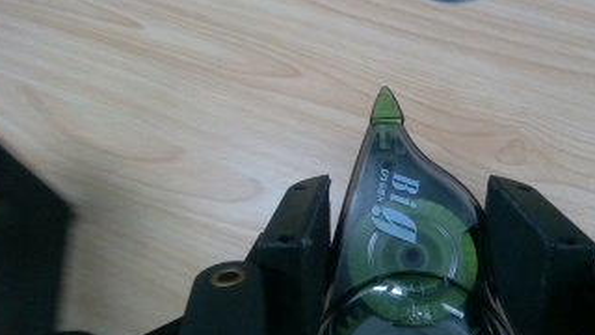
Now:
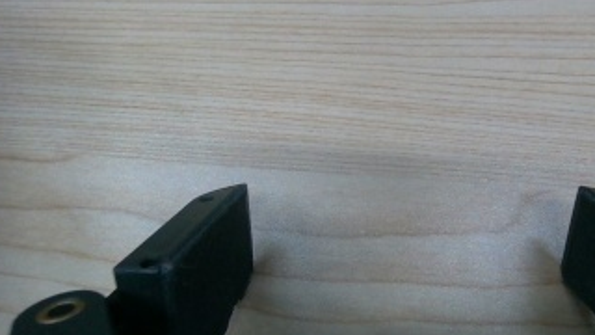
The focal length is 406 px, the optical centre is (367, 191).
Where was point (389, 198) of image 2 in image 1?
out of view
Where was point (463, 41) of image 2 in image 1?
out of view
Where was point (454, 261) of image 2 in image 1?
out of view
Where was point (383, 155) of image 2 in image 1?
out of view
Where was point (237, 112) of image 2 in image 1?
out of view
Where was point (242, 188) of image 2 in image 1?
on the gripper
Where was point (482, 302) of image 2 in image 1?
out of view
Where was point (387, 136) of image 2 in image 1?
out of view
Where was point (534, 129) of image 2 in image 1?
out of view
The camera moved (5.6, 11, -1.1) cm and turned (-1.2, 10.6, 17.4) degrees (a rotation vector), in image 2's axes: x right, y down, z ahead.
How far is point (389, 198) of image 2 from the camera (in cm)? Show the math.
In image 1: out of view, so can't triangulate
Depth ≈ 11.1 cm
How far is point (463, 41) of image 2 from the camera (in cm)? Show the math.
In image 1: out of view, so can't triangulate
Depth ≈ 13.9 cm
